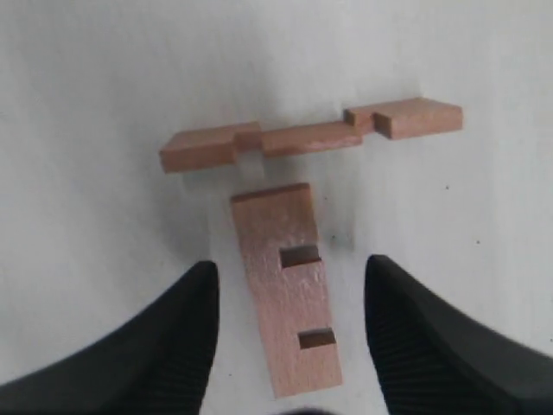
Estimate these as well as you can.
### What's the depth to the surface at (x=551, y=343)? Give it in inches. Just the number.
6.3

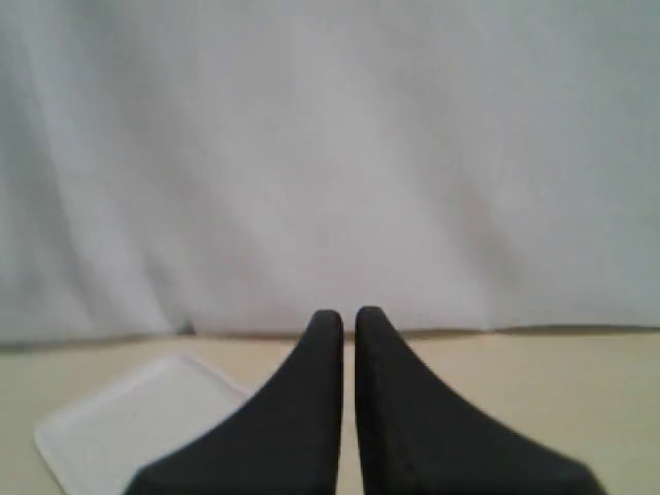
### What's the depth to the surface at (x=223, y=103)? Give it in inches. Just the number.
22.4

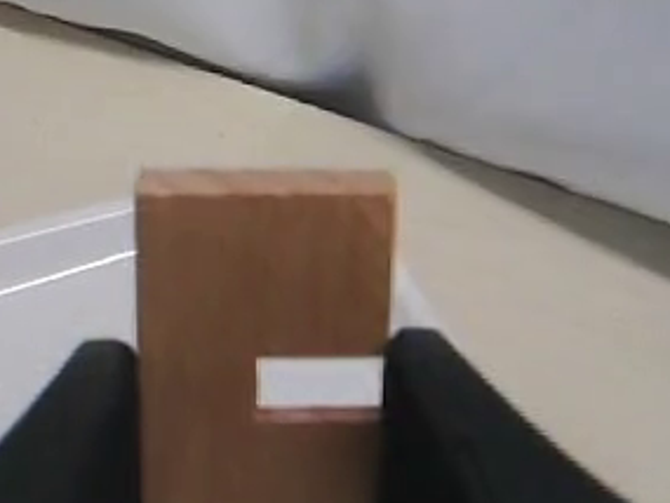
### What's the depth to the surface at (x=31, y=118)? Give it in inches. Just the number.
14.5

